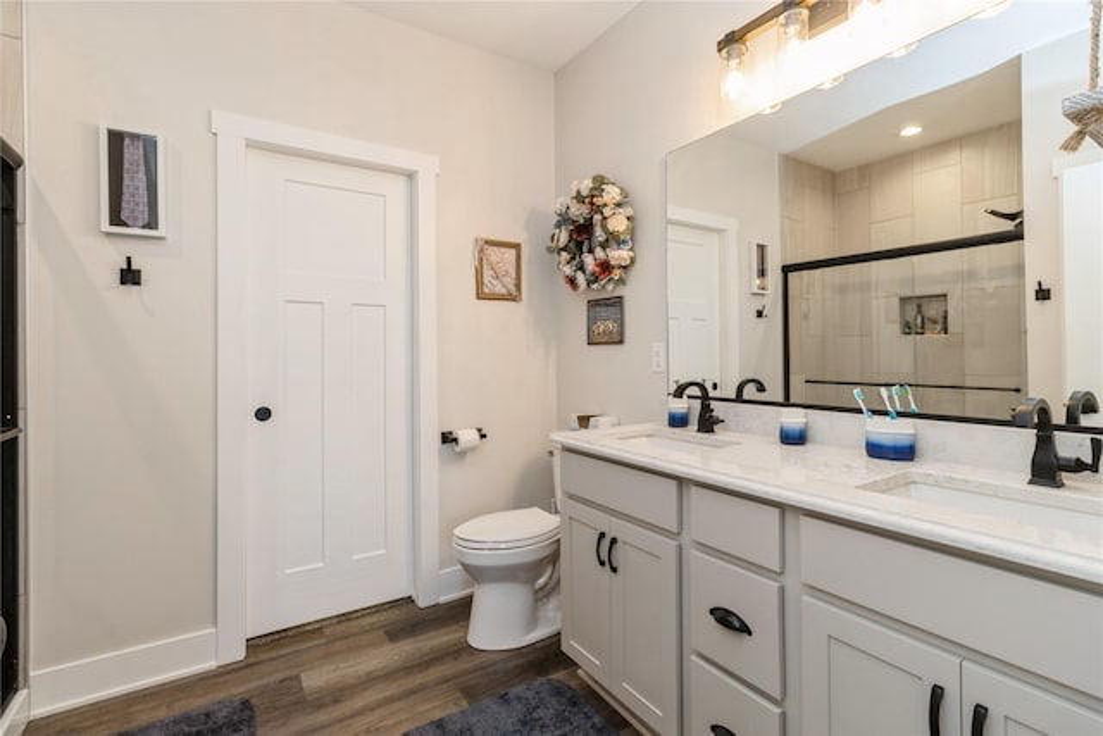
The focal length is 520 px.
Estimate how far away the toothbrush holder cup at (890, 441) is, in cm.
140.0
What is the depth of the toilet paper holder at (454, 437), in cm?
254.5
